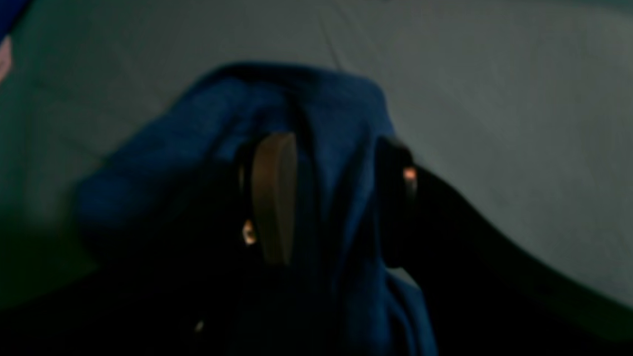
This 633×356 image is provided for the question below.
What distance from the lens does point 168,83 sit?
207mm

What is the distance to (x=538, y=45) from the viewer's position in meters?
0.155

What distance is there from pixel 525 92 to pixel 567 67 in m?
0.026

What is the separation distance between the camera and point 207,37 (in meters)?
0.209

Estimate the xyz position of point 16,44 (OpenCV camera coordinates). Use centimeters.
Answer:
(-24.6, -11.0, 25.8)

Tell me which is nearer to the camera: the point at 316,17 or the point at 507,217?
the point at 507,217

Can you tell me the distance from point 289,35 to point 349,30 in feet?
0.127

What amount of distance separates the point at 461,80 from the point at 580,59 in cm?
5.9

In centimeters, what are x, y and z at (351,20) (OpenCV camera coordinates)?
(2.2, -9.7, 18.5)

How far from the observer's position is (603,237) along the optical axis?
0.126 metres

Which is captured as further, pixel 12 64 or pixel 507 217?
pixel 12 64

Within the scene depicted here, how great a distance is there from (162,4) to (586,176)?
287mm

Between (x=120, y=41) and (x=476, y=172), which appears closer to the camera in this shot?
(x=476, y=172)

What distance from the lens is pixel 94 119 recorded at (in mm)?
216

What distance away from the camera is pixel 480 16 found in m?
0.167

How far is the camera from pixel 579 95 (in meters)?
0.143

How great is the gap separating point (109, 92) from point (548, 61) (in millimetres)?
274

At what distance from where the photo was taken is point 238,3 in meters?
0.211

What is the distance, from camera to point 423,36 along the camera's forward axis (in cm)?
17.1

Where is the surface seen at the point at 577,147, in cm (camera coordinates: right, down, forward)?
(12.4, -1.4, 13.7)

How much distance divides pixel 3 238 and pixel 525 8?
35.2 centimetres
